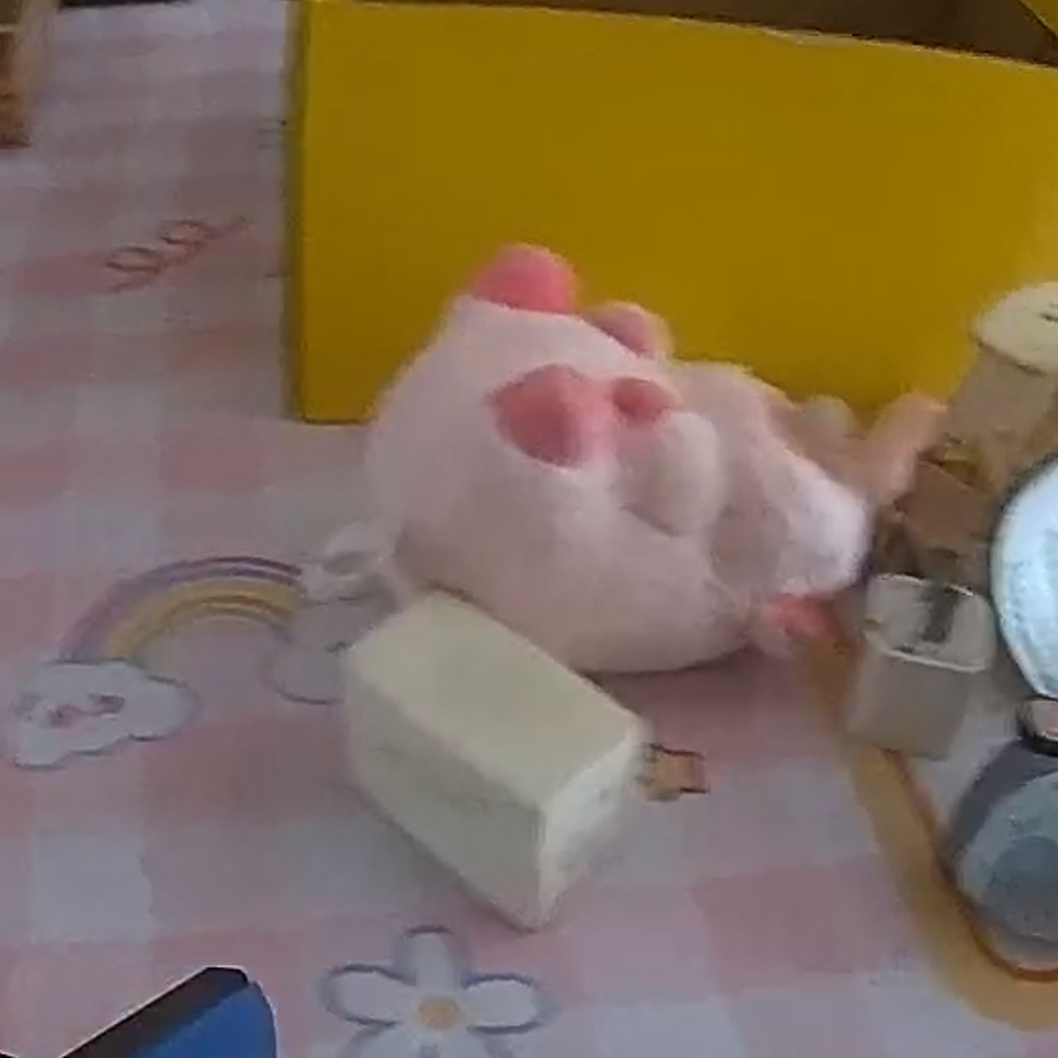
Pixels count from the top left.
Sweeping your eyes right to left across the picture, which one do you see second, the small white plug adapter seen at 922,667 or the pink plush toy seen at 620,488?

the pink plush toy

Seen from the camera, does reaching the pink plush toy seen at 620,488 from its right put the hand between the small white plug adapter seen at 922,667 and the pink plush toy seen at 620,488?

yes

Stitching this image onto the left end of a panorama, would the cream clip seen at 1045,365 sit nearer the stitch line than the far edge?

yes

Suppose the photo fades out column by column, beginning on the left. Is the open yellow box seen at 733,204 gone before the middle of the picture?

no

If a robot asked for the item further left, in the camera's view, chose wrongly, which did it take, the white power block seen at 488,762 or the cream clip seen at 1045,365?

the cream clip

